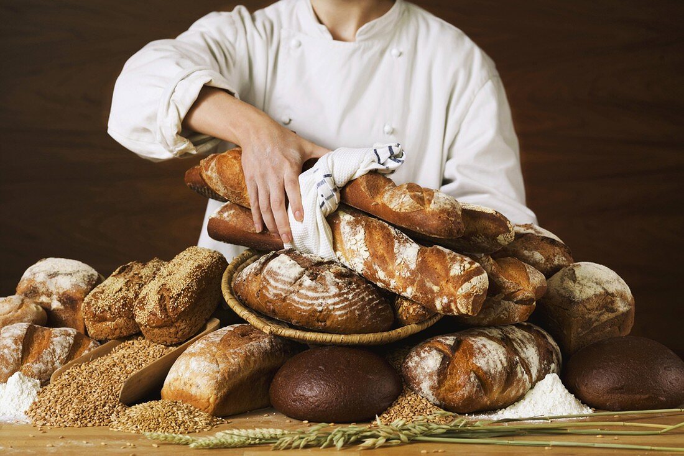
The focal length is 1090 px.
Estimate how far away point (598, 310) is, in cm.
169.1
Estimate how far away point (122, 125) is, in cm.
185.5
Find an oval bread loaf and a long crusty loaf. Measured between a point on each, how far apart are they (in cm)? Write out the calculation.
Oval bread loaf: pixel (480, 366), depth: about 151.8 cm
Long crusty loaf: pixel (354, 195), depth: about 161.5 cm
Difference in the image plane: about 29.8 cm
Depth difference = 161.5 - 151.8 = 9.7 cm
Total distance = sqrt(difference in the image plane^2 + depth difference^2) = sqrt(29.8^2 + 9.7^2) = 31.3 cm
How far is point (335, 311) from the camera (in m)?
1.52
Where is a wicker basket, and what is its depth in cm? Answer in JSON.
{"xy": [305, 333], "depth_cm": 152.8}
